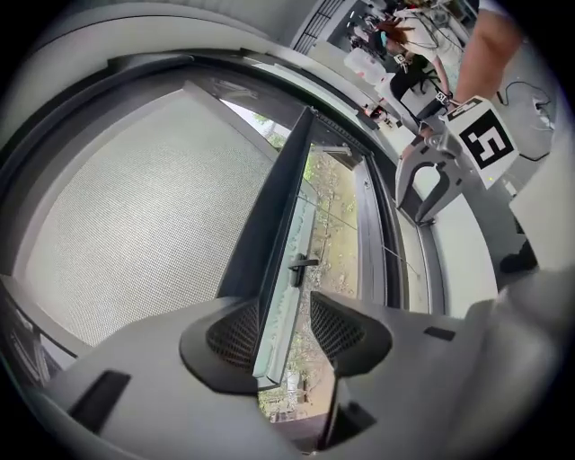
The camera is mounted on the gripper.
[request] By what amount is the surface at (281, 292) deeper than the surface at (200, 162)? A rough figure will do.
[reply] 93 millimeters
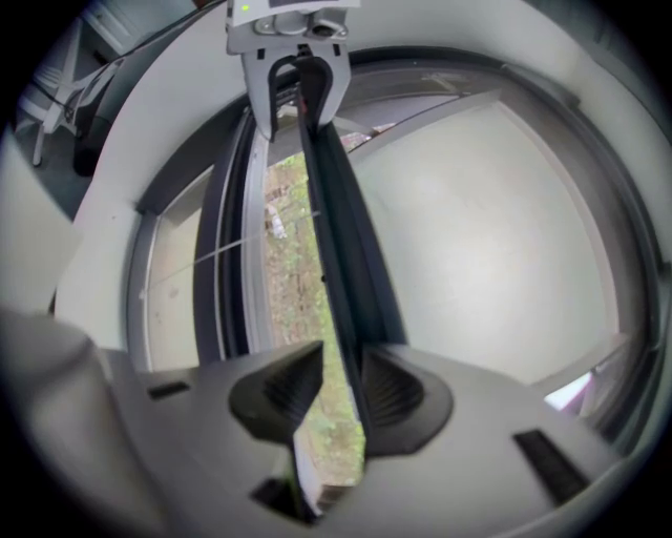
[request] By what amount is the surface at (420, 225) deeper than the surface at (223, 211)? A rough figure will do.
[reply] 192 millimeters
